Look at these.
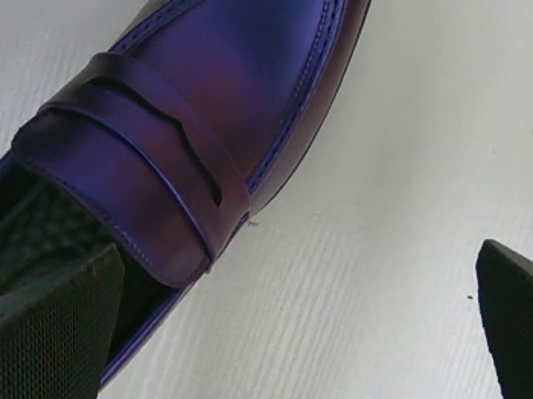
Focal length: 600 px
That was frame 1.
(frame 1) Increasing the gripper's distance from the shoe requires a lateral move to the right.
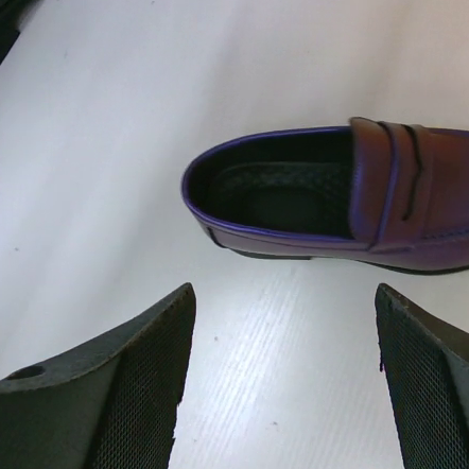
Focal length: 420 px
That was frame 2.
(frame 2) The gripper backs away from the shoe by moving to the left.
